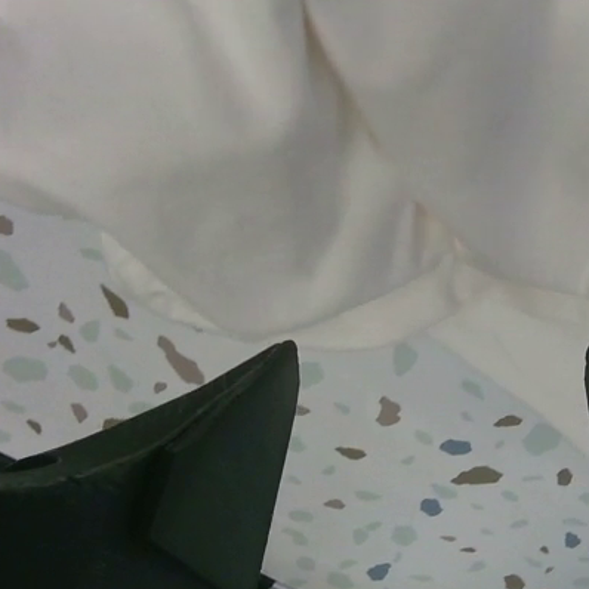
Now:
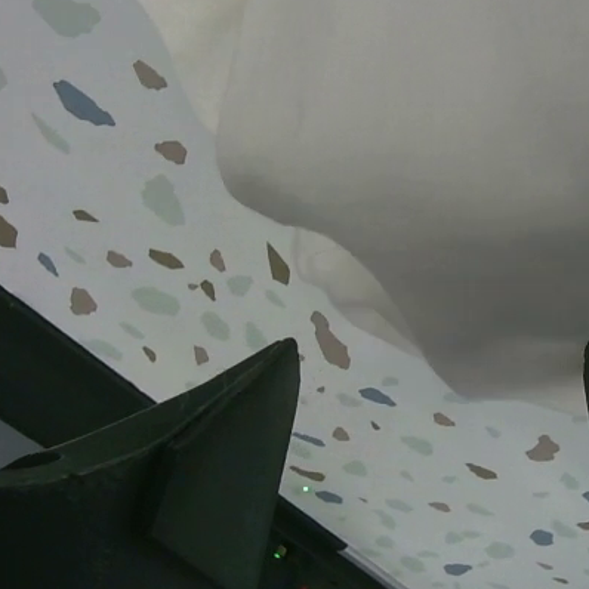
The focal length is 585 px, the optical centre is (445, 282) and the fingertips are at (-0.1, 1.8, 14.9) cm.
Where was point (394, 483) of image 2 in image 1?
[287, 492]
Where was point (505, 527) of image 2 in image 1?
[396, 507]
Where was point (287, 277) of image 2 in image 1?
[126, 311]
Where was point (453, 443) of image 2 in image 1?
[316, 430]
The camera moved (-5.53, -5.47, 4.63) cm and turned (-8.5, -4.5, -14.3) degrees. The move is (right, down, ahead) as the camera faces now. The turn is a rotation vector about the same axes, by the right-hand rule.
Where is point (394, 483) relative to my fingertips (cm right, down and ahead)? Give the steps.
Match in image 1: (287, 492)
Lens distortion: small
Corrected for the turn = (287, 492) rotated by (8.5, 4.5, 14.3) degrees = (306, 359)
Shift in y = 359 - 483 = -124 px
Pixels from centre = 359 - 282 = 77 px
Depth = (focal length * move down - pixels from centre * move ahead) / shift = (585 * (-5.47) - 77 * 4.63) / (-124) = (-3199.95 - 356.51) / (-124) = -3556.46 / (-124) = 28.7 cm
Right of the camera = (x - centre x) * depth / focal length = (394 - 445) * 28.7 / 585 = -2.5 cm
Down from the camera = (y - centre y) * depth / focal length = (483 - 282) * 28.7 / 585 = 9.9 cm
From the fingertips = (right, down, depth) - fingertips = (-2.5, 9.9, 28.7) - (-0.1, 1.8, 14.9) = (-2.4, 8.1, 13.8) cm
Would the fingertips close on that exact spot? no
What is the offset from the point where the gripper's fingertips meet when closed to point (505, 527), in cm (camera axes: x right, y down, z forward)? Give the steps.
Match in image 1: (396, 507)
Lens distortion: small
Corrected for the turn = (396, 507) rotated by (8.5, 4.5, 14.3) degrees = (402, 399)
Shift in y = 399 - 527 = -128 px
Pixels from centre = 399 - 282 = 117 px
Depth = (focal length * move down - pixels from centre * move ahead) / shift = (585 * (-5.47) - 117 * 4.63) / (-128) = (-3199.95 - 541.71) / (-128) = -3741.66 / (-128) = 29.2 cm
Right of the camera = (x - centre x) * depth / focal length = (505 - 445) * 29.2 / 585 = 3.0 cm
Down from the camera = (y - centre y) * depth / focal length = (527 - 282) * 29.2 / 585 = 12.2 cm
From the fingertips = (right, down, depth) - fingertips = (3.0, 12.2, 29.2) - (-0.1, 1.8, 14.9) = (3.1, 10.4, 14.3) cm
Would the fingertips close on that exact spot? no
